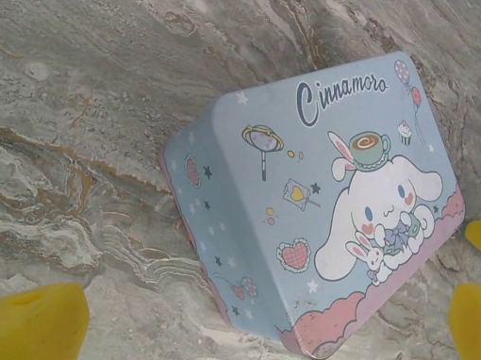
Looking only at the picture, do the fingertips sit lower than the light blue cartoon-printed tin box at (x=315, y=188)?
yes

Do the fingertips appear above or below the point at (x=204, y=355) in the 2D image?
above

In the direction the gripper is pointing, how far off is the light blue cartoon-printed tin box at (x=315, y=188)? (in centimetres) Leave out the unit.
9.2

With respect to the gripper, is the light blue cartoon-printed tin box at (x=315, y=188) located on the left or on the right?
right

